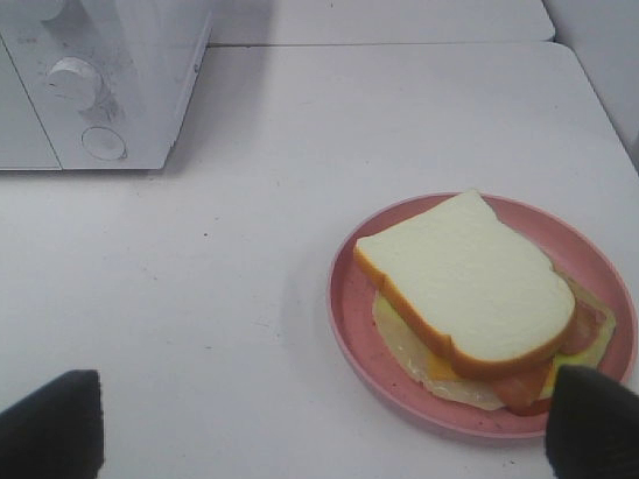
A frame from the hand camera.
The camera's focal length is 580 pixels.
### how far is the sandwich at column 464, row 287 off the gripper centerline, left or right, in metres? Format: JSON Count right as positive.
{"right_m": 0.095}

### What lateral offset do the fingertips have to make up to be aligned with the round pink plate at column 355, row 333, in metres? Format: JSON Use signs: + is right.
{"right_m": 0.027}

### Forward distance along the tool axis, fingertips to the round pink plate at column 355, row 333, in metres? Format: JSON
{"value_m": 0.267}

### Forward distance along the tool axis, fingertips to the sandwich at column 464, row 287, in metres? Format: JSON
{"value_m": 0.243}

